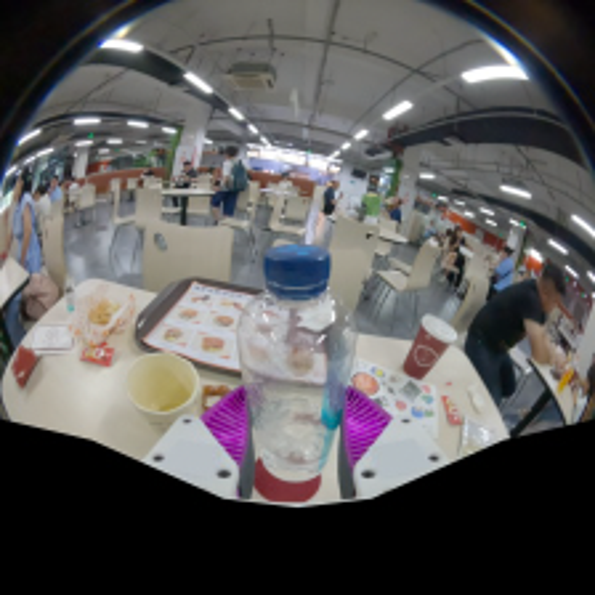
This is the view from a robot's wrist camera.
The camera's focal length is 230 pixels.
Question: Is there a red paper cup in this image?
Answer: yes

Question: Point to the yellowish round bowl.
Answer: 163,386

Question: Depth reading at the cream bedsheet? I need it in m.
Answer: not visible

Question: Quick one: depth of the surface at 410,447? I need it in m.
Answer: roughly 0.068 meters

